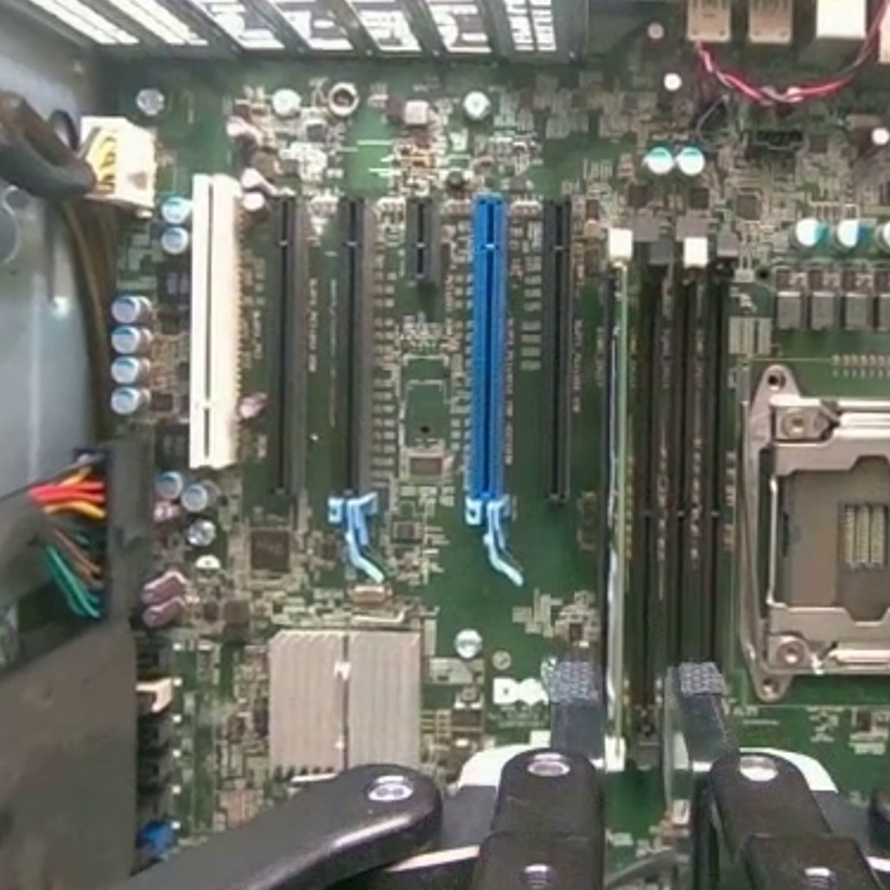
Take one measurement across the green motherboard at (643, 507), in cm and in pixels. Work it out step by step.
Actual size ≈ 25.3 cm
Endpoints: (637, 38), (649, 845)
Size in the image = √((649 - 637)² + (845 - 38)²) = 807 px
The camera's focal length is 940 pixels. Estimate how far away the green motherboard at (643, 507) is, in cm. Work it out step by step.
Depth = focal length · actual size / size in the image = 940 · 25.3 / 807 = 29.5 cm
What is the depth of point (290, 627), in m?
0.291
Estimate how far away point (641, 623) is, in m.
0.289
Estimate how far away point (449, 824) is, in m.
0.099
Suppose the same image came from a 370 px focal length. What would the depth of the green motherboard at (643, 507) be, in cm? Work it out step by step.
Depth = focal length · actual size / size in the image = 370 · 25.3 / 807 = 11.6 cm
